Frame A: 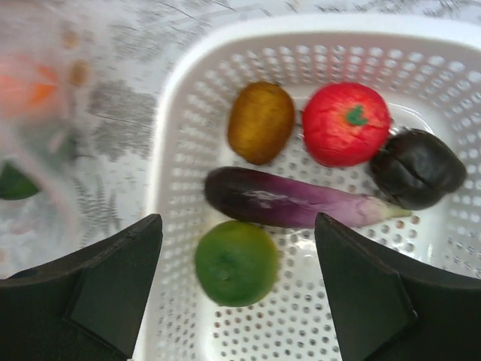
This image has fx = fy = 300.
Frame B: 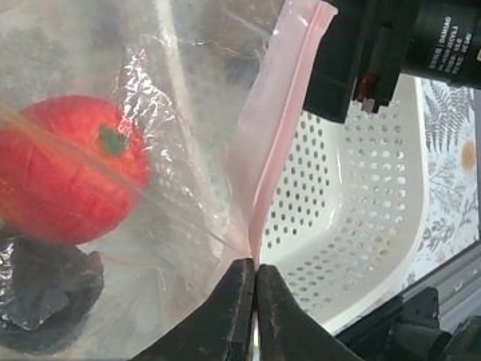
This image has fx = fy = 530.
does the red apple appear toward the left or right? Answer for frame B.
left
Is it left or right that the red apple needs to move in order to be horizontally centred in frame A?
left
